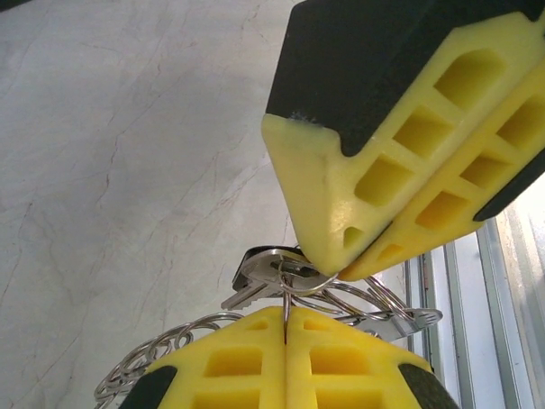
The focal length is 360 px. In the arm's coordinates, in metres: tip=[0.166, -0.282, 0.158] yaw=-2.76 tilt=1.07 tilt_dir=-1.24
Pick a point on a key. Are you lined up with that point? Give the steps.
Key: at (259, 272)
Where the gripper would land if lowered straight down: (261, 390)
Offset right in the image ≈ -0.007 m
Offset up in the image ≈ 0.016 m
Image right, in the arm's axes = (cos(yaw), sin(yaw)) = (cos(-2.76), sin(-2.76)) = (-0.928, -0.372)
Image up, in the arm's axes = (-sin(yaw), cos(yaw)) = (0.372, -0.928)
Move = offset right · image right + offset up · image up = -0.007 · (-0.928, -0.372) + 0.016 · (0.372, -0.928) = (0.012, -0.012) m
Target = tip + move = (0.166, -0.282) + (0.012, -0.012) = (0.178, -0.294) m
Length of the move = √(0.012² + (-0.012)²) = 0.017 m
Lined up (within 0.02 m)? 0.017 < 0.02, so yes
